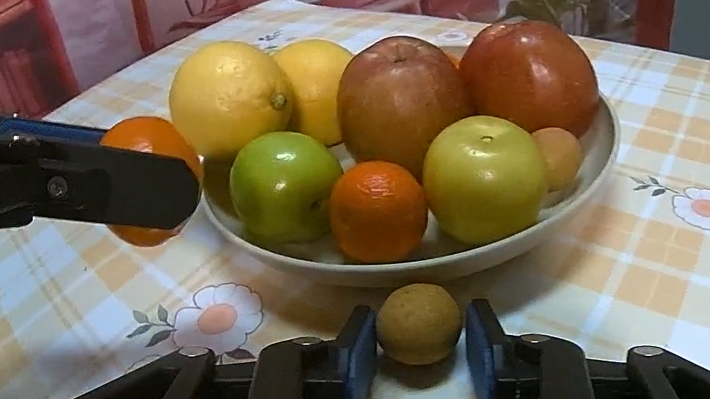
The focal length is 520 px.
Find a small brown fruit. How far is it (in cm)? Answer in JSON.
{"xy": [419, 323], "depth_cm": 14.1}
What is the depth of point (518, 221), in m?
0.178
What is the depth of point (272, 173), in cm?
19.4
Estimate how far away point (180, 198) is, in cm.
12.3
